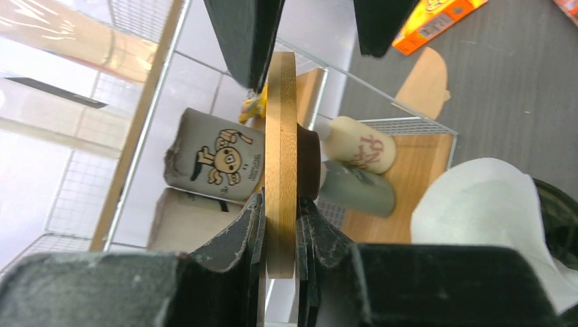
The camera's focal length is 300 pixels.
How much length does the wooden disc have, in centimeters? 9.0 cm.
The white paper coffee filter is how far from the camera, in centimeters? 20.6 cm.
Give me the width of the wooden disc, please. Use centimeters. 1.1 cm.
